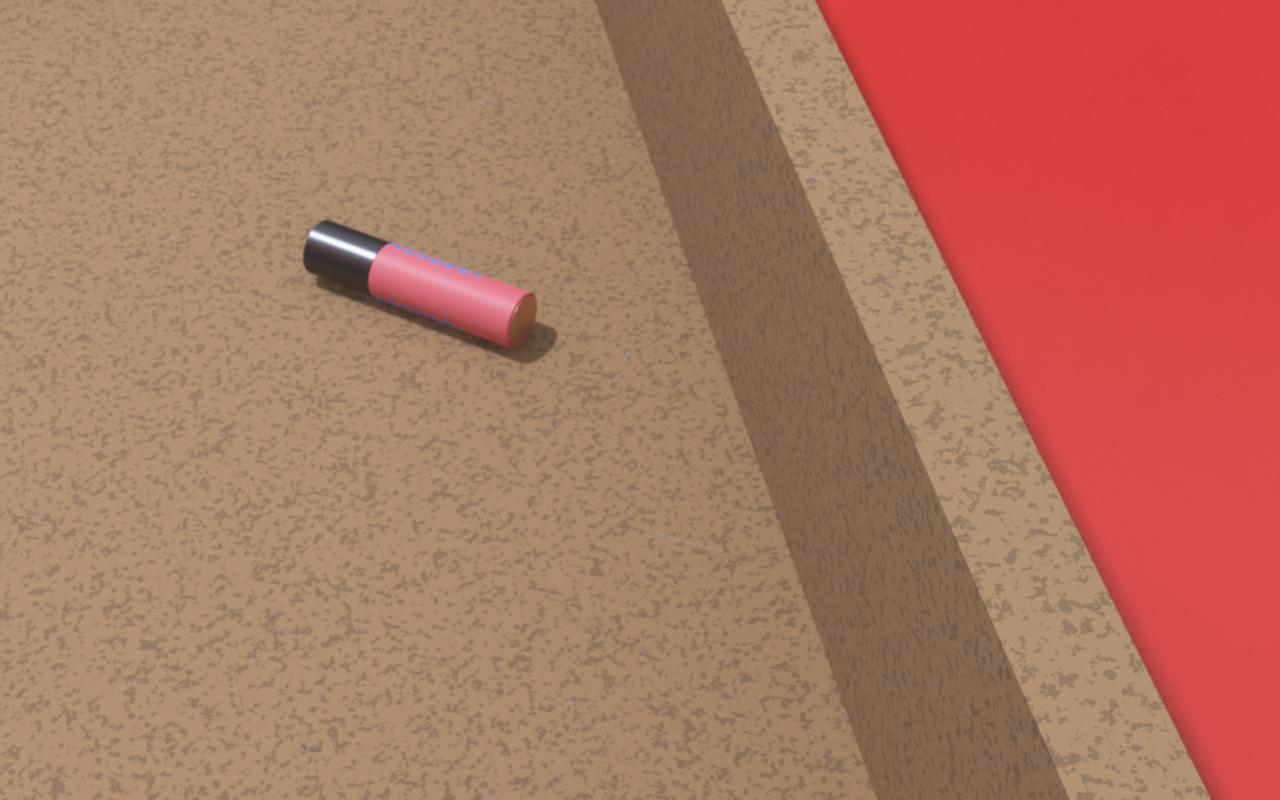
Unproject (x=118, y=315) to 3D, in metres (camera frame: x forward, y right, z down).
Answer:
(0.344, -0.095, -0.015)

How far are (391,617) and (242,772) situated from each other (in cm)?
3.4

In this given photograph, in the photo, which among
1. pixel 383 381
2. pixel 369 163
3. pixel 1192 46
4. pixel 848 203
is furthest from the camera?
pixel 1192 46

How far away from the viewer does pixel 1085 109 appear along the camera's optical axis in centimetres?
38.7

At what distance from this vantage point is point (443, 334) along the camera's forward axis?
34.0 cm

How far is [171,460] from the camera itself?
319 millimetres

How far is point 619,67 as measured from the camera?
393 millimetres

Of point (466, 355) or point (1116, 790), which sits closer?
point (1116, 790)

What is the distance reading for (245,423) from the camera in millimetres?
325

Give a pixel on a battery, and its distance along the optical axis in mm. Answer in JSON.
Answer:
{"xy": [420, 283], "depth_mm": 335}

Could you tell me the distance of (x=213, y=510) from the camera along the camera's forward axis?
12.26 inches

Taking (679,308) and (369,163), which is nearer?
(679,308)

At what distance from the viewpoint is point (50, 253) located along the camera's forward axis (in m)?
0.356

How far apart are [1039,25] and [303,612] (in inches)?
8.33

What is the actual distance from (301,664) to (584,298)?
0.300 ft

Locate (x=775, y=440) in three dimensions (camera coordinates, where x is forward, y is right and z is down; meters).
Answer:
(0.300, 0.022, 0.006)

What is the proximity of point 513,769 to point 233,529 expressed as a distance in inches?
2.62

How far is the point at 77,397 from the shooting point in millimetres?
330
